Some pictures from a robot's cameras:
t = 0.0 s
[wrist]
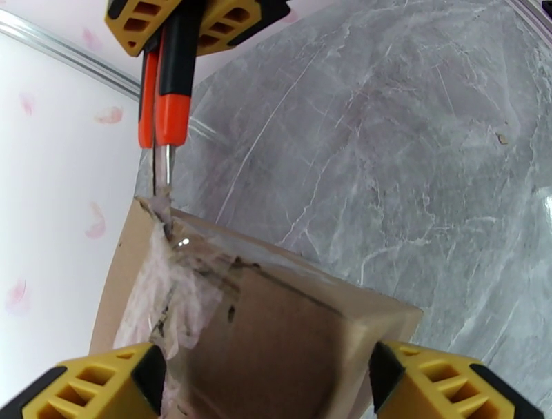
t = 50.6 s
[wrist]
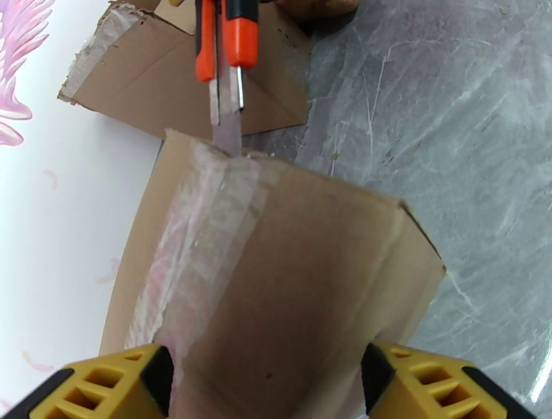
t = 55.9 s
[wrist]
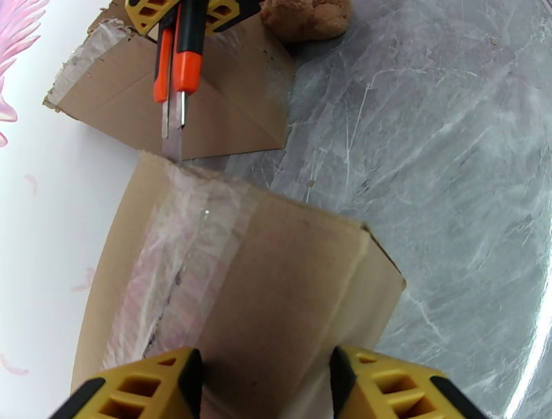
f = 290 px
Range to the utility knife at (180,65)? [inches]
4.8
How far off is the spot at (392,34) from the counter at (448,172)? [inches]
7.7
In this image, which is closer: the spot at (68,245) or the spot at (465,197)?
spot at (465,197)
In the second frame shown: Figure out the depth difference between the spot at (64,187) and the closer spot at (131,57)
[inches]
7.3
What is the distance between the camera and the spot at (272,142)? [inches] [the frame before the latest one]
12.9
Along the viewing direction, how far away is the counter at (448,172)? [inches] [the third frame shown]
8.2
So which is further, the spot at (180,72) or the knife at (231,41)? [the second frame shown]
spot at (180,72)
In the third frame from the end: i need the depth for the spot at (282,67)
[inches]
14.1
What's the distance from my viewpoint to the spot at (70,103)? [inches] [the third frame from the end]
17.1
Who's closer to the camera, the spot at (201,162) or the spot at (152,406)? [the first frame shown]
spot at (152,406)
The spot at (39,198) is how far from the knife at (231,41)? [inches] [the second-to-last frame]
17.6
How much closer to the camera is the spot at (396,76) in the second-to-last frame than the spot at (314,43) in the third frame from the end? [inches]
3.6
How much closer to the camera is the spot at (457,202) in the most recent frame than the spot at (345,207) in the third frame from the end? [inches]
2.1
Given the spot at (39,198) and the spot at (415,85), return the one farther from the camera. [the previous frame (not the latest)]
spot at (39,198)
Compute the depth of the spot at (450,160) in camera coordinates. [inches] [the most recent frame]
8.2
